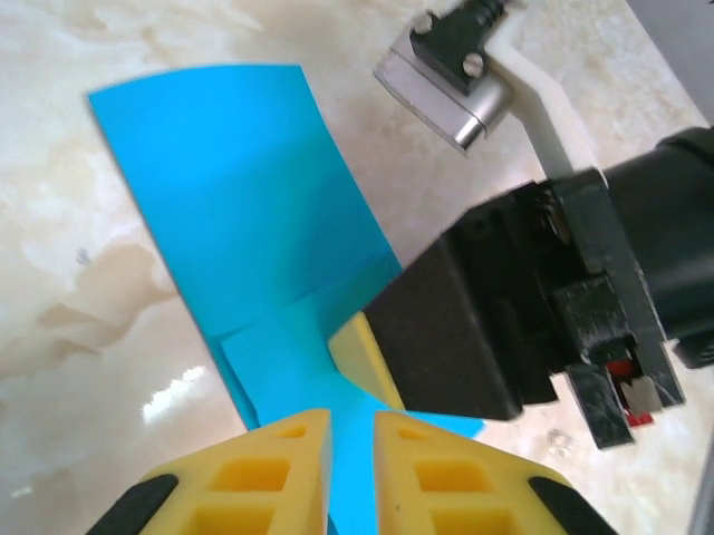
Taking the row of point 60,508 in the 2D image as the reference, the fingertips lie above it.
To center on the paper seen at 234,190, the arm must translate left.
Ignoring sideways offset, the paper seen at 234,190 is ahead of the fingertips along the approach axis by 10 cm.
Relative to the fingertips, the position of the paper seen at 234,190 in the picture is higher.
